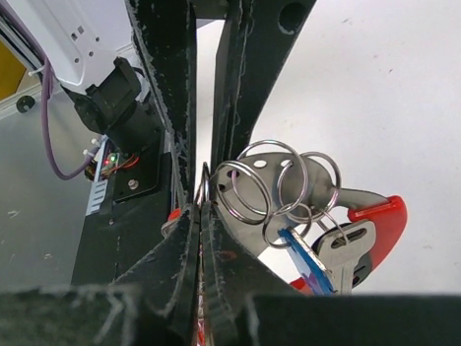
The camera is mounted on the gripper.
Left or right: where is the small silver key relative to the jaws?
right
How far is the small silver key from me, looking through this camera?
16.0 centimeters
